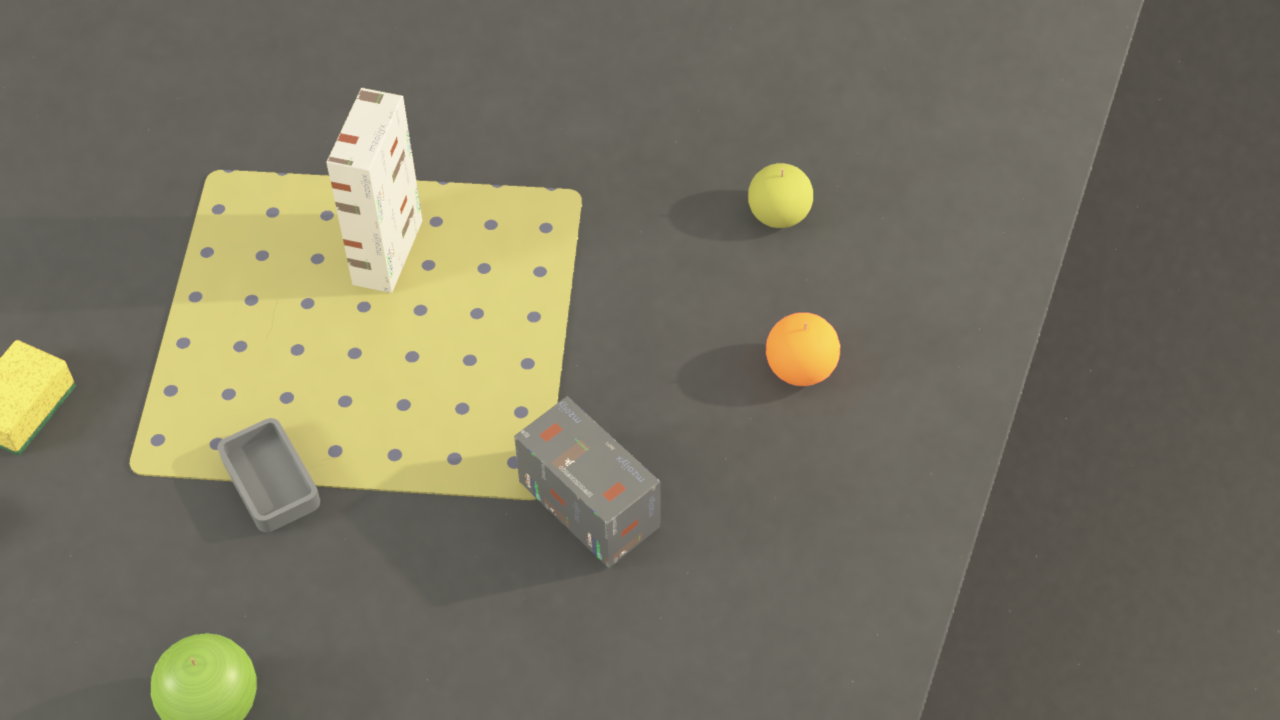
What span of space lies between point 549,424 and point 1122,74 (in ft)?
5.838

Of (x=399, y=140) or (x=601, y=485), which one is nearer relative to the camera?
(x=601, y=485)

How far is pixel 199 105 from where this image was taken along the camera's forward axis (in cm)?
194.6

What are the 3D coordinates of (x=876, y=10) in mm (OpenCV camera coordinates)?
(250, -369, 2019)

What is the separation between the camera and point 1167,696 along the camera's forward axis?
97.20 inches

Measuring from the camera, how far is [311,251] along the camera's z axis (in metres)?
1.833

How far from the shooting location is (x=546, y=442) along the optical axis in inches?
63.65

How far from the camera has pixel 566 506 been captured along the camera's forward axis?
162.4 cm

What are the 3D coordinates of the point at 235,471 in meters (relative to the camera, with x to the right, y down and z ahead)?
(-0.353, 0.097, 1.668)

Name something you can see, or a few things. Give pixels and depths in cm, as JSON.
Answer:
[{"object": "sponge", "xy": [29, 393], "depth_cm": 169.5}, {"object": "tray", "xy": [269, 475], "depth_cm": 168.5}]

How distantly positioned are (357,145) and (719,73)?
1.489ft

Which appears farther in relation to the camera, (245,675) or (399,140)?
(399,140)

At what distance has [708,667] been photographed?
5.193 feet

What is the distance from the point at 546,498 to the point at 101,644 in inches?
15.42

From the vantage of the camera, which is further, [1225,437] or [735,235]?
[1225,437]

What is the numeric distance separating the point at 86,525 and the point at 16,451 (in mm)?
103

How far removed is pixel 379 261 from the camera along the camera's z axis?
176.6 centimetres

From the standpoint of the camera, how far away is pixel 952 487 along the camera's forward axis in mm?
1681
